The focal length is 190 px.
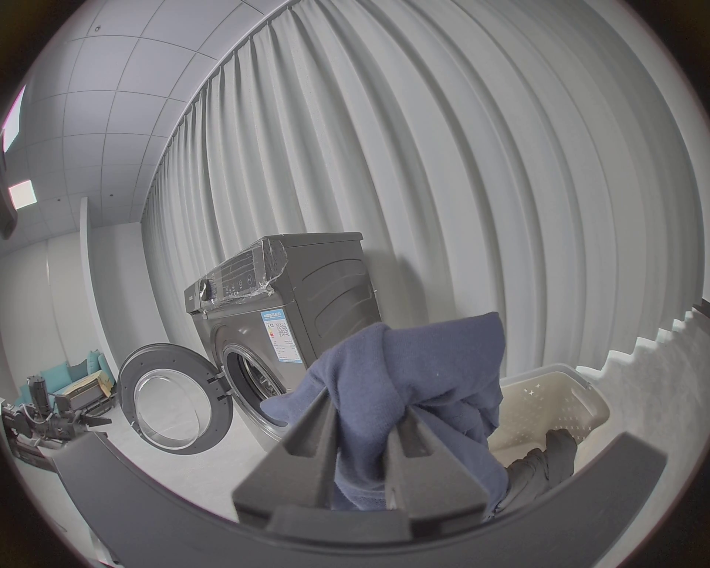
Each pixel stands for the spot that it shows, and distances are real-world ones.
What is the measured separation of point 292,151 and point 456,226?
0.822m

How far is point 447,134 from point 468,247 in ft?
1.408

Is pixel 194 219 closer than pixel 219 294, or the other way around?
pixel 219 294

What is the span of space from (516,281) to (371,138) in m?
0.817

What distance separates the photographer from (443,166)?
2.019ft

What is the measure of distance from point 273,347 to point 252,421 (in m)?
0.521

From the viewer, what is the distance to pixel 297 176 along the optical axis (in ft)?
2.763

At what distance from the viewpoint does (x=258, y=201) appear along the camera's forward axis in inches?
38.43

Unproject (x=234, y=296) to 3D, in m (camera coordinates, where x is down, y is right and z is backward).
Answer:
(0.028, -0.256, -0.365)

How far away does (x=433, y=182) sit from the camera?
0.682 metres

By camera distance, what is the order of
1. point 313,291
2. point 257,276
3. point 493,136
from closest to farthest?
point 257,276 → point 313,291 → point 493,136

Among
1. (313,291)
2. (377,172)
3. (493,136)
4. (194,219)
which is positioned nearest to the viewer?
(313,291)

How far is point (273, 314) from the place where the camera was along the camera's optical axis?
335 mm

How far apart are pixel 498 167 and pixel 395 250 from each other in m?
0.521

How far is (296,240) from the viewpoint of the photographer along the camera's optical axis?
0.373 m

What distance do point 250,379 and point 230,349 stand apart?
0.743 ft

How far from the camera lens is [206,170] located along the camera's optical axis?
1154mm

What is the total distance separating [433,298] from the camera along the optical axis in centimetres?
72.5

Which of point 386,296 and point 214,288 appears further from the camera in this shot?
point 386,296

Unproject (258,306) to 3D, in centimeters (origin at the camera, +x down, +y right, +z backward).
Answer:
(4.4, -19.1, -35.0)

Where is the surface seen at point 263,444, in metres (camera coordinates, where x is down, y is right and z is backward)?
(0.725, -0.415, -0.652)

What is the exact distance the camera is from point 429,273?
712mm
